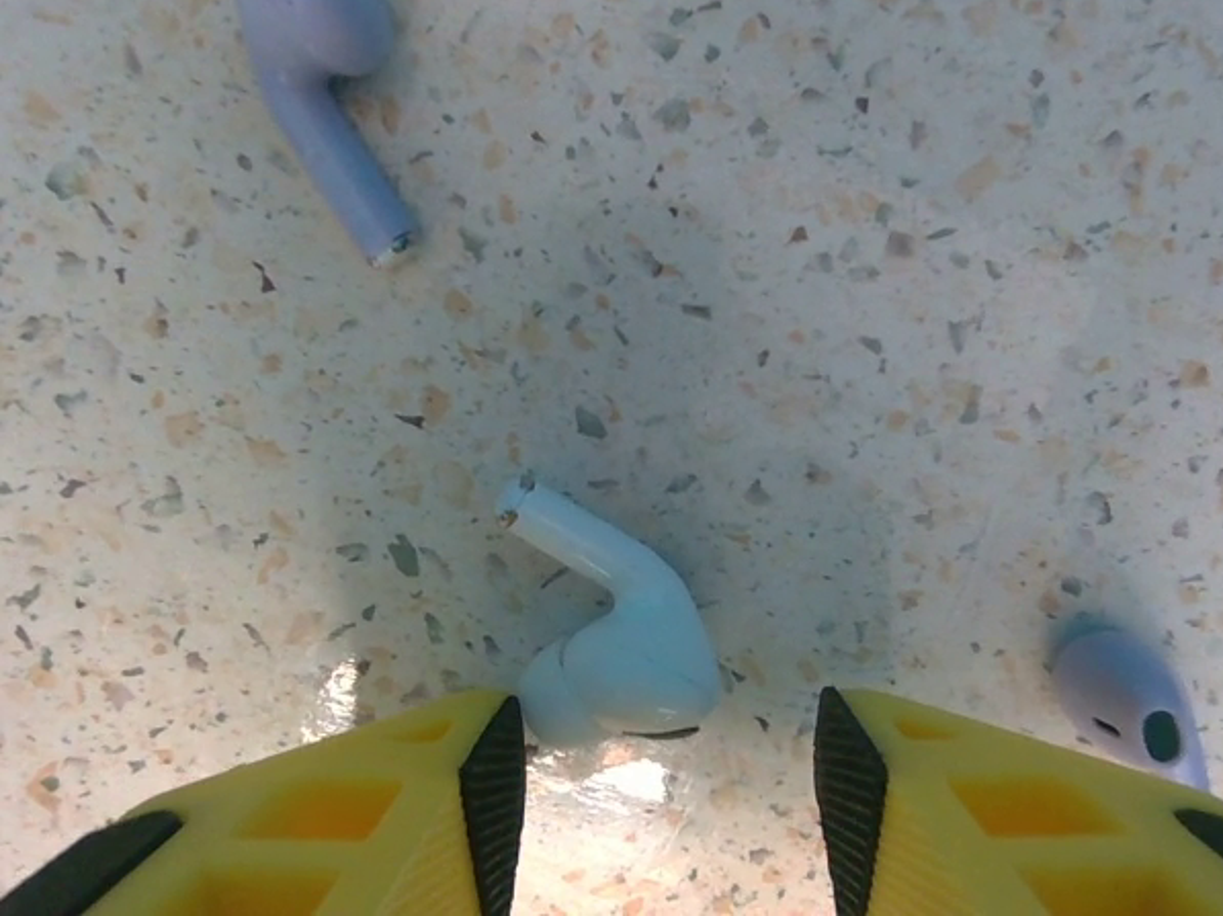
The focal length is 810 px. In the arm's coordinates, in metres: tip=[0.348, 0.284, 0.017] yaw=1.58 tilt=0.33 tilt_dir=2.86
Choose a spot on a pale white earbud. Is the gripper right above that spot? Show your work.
Pale white earbud: at (636, 671)
Going straight down, the gripper lands at: (670, 730)
Error right in the picture ≈ -0.004 m
Error up in the picture ≈ 0.009 m
Picture right, in the arm's axes = (cos(yaw), sin(yaw)) = (cos(1.58), sin(1.58)) = (-0.009, 1.000)
Picture up, in the arm's axes = (-sin(yaw), cos(yaw)) = (-1.000, -0.009)
Move = error right × picture right + error up × picture up = -0.004 × (-0.009, 1.000) + 0.009 × (-1.000, -0.009) = (-0.009, -0.004) m
Target = tip + move = (0.348, 0.284) + (-0.009, -0.004) = (0.339, 0.280) m
Length of the move = √((-0.009)² + (-0.004)²) = 0.010 m
Lined up (within 0.02 m)? 0.010 < 0.02, so yes
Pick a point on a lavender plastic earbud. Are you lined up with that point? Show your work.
Lavender plastic earbud: at (1117, 689)
Going straight down, the gripper lands at: (670, 730)
Error right in the picture ≈ 0.050 m
Error up in the picture ≈ 0.005 m
Picture right, in the arm's axes = (cos(yaw), sin(yaw)) = (cos(1.58), sin(1.58)) = (-0.009, 1.000)
Picture up, in the arm's axes = (-sin(yaw), cos(yaw)) = (-1.000, -0.009)
Move = error right × picture right + error up × picture up = 0.050 × (-0.009, 1.000) + 0.005 × (-1.000, -0.009) = (-0.005, 0.050) m
Target = tip + move = (0.348, 0.284) + (-0.005, 0.050) = (0.343, 0.334) m
Length of the move = √((-0.005)² + 0.050²) = 0.050 m
Lined up (within 0.02 m)? 0.050 ≥ 0.02, so no
